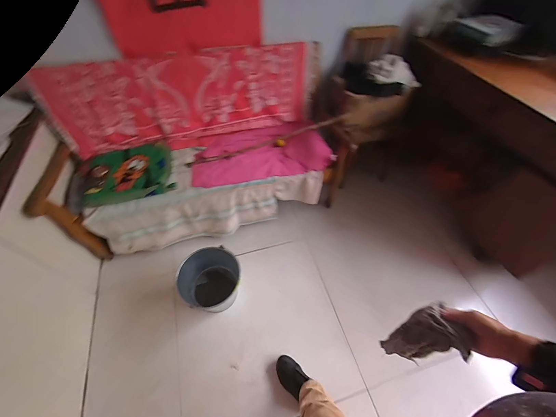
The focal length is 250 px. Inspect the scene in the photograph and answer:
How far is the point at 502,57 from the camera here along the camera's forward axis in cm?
129.4

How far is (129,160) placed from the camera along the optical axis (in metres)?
1.34

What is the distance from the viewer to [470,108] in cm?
116.2

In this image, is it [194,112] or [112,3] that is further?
[194,112]

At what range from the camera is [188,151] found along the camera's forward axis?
54.32 inches

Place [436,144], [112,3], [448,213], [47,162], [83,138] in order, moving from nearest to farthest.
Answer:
[112,3]
[47,162]
[83,138]
[436,144]
[448,213]

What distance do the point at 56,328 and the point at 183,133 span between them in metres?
1.07

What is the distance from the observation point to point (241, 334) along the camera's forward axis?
1.20 metres

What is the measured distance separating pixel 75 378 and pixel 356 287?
141.5 cm

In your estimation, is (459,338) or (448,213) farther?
(448,213)

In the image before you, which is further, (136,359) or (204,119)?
(204,119)

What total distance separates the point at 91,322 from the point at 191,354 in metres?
0.49

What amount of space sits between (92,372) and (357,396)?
116.6 cm

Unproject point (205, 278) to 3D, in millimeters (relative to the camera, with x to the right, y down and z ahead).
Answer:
(-372, 359, 1262)

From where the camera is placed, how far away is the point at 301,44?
1317mm

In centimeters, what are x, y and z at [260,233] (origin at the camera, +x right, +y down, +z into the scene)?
(-11.1, 15.5, 152.4)

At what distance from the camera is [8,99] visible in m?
1.15

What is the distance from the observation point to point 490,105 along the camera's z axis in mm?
1095

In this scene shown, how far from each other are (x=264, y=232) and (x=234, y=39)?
1.06m

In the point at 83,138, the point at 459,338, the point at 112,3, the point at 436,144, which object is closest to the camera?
the point at 459,338

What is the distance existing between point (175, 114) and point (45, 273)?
93.7cm

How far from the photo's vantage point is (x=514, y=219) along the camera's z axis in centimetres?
138.3

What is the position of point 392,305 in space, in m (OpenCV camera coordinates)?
(0.666, 0.564, 1.441)
